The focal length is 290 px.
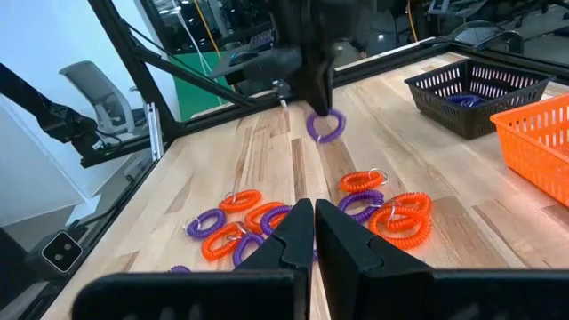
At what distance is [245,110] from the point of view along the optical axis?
75.2 cm

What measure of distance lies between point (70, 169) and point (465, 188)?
3.02 meters

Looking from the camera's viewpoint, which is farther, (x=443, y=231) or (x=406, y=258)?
(x=443, y=231)

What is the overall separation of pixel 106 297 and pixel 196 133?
0.76m

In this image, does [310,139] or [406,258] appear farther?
[310,139]

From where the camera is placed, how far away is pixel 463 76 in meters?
0.46

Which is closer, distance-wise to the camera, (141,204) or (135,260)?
(135,260)

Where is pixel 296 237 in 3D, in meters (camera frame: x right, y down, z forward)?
(0.002, 0.019, 0.072)

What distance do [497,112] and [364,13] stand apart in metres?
0.20

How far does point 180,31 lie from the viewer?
2518mm

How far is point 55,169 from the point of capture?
243.1cm

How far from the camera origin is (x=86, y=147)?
2.415 feet

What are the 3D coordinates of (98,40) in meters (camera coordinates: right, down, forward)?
(-1.870, -1.193, 2.816)

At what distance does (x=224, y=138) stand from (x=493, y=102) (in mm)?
506

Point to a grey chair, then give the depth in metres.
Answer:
(98, 98), 2.659 metres

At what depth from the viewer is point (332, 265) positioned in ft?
0.25

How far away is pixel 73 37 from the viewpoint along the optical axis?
2.61m

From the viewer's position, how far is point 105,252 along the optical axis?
0.41 metres
